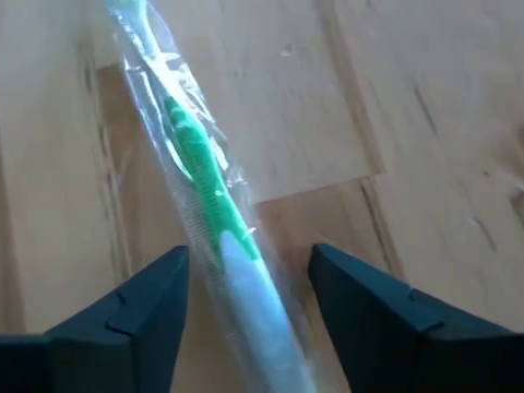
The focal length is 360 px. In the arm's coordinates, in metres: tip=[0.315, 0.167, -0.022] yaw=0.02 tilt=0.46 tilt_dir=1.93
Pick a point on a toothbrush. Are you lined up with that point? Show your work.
Toothbrush: pixel (276, 354)
Where the gripper would land: (258, 256)
Gap right in the image ≈ 0.006 m
Gap up in the image ≈ -0.021 m
Image right, in the arm's axes = (cos(yaw), sin(yaw)) = (cos(0.02), sin(0.02)) = (1.000, 0.020)
Image up, in the arm's axes = (-sin(yaw), cos(yaw)) = (-0.020, 1.000)
Move = gap right × image right + gap up × image up = 0.006 × (1.000, 0.020) + (-0.021) × (-0.020, 1.000) = (0.006, -0.021) m
Goal = tip + move = (0.315, 0.167) + (0.006, -0.021) = (0.321, 0.146) m
Length of the move = √(0.006² + (-0.021)²) = 0.022 m
Lined up (within 0.02 m)? 0.022 ≥ 0.02, so no
